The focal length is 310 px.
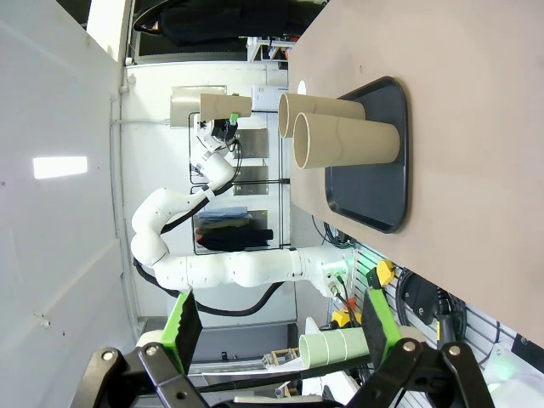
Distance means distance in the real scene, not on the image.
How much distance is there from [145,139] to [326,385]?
3947 mm

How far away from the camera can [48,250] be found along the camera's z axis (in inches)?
82.29

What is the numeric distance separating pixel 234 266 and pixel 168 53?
4.25 meters

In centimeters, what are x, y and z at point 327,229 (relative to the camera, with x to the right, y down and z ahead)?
(17.7, 6.0, 106.4)

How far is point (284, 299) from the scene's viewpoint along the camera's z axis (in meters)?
4.59

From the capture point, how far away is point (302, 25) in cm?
214.1

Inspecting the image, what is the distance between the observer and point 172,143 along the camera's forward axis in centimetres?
404.5

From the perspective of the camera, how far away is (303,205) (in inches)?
40.39

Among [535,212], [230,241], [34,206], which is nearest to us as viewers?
[535,212]

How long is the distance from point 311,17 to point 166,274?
216.9 cm

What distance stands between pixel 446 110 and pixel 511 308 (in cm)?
25.5

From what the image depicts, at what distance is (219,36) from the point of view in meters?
2.15

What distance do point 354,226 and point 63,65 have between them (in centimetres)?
296.5

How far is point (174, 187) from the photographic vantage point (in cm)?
410.4

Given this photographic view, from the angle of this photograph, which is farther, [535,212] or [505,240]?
[505,240]

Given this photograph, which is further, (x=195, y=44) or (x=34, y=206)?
(x=195, y=44)

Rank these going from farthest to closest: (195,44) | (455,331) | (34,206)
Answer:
1. (195,44)
2. (34,206)
3. (455,331)

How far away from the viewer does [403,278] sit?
0.67 metres

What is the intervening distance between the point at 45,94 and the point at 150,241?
2.12 m

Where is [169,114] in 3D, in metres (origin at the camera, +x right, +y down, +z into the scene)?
(-1.502, -1.363, 4.000)

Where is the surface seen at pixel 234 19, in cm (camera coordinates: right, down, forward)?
(-31.7, -142.3, 197.2)

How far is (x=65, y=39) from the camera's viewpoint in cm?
205.1

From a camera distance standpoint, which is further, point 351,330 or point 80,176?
point 80,176
